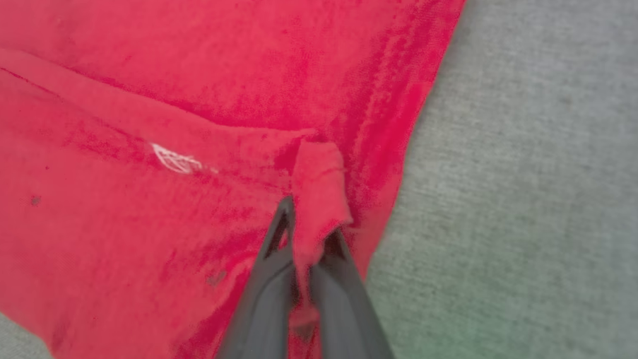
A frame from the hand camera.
* **the spot at pixel (475,184) camera depth:** 10.6 centimeters
* **farther from viewpoint the spot at pixel (162,352) vs the spot at pixel (193,0):** the spot at pixel (193,0)
* **distance the spot at pixel (510,26) to the spot at pixel (593,6):** 2.9 centimeters
* **the spot at pixel (376,198) depth estimate:** 10.7 centimeters
* **measured depth of the spot at pixel (510,26):** 11.9 centimeters
